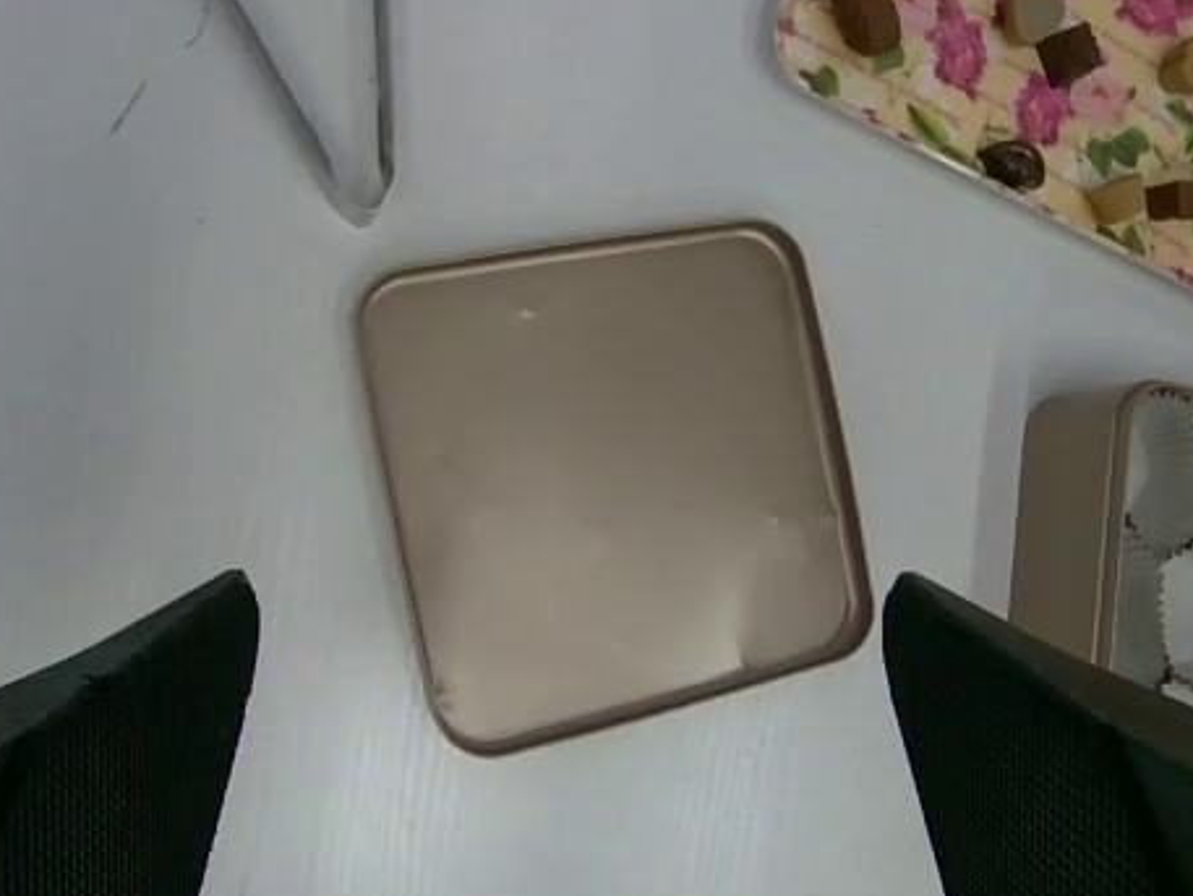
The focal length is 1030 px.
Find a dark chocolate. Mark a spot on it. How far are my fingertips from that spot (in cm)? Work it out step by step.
Where the fingertips would meet: pixel (569, 607), depth ~ 14.9 cm
Dark chocolate: pixel (1016, 163), depth ~ 44.8 cm
Forward = object depth - fingertip depth = 44.8 - 14.9 = 29.9 cm
Right of the fingertips ~ 19.0 cm
Down from the fingertips ~ -15.8 cm
Total distance = sqrt(forward**2 + right**2 + down**2) = sqrt(29.9**2 + 19.0**2 + (-15.8)**2) = 38.8 cm
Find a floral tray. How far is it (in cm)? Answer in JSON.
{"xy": [959, 95], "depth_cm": 45.4}
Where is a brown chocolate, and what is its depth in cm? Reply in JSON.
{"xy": [865, 11], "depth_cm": 42.0}
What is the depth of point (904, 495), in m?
0.44
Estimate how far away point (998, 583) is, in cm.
45.0
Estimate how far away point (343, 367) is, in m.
0.38
